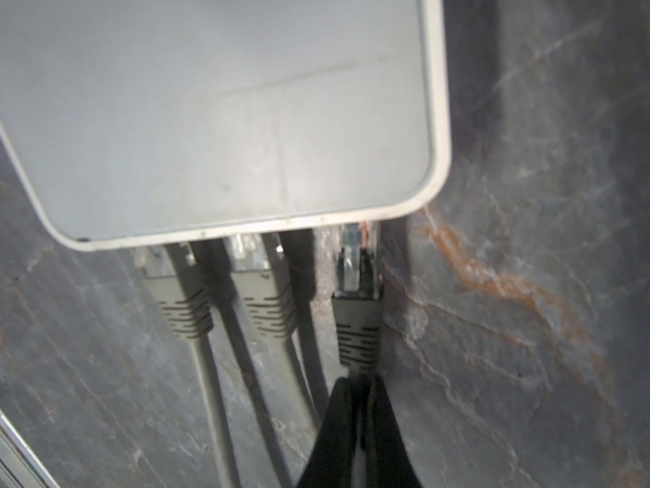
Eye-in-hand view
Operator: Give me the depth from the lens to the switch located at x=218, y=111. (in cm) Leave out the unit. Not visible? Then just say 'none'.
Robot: 6
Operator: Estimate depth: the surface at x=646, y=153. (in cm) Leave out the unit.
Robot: 5
